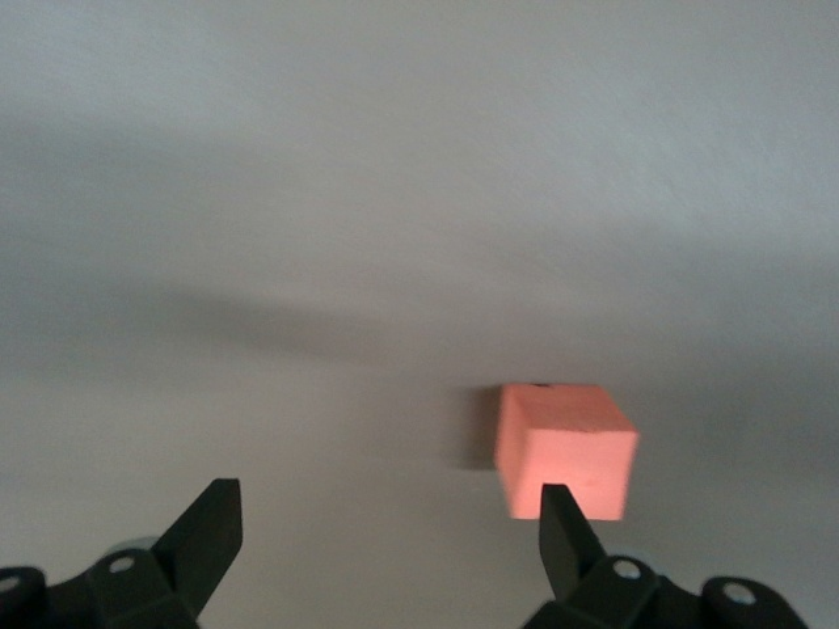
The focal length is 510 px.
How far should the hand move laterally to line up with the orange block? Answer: 82 mm right
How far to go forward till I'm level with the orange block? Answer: 94 mm
